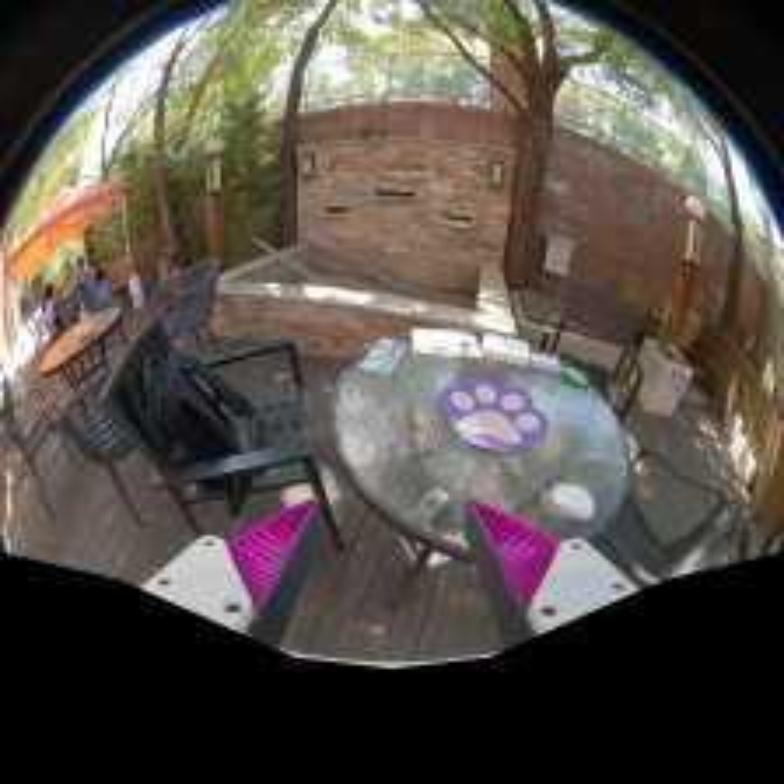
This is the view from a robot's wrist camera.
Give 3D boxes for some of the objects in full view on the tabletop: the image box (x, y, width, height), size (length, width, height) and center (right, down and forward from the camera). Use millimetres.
- white computer mouse: [550, 483, 45, 39], [98, 64, 30], [342, 212, 482] mm

